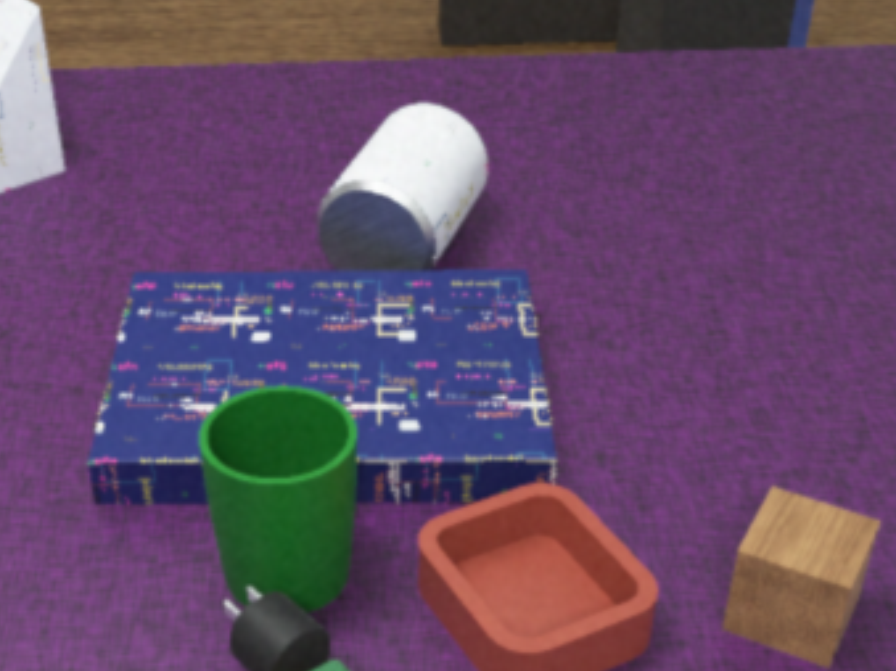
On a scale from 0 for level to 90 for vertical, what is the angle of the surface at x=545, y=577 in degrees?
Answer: 0
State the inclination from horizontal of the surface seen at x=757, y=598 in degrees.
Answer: 90
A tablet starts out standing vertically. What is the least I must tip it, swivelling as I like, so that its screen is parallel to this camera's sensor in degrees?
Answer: 34
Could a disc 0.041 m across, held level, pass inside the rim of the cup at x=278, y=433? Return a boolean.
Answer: true
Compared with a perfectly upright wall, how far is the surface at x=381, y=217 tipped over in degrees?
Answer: 0
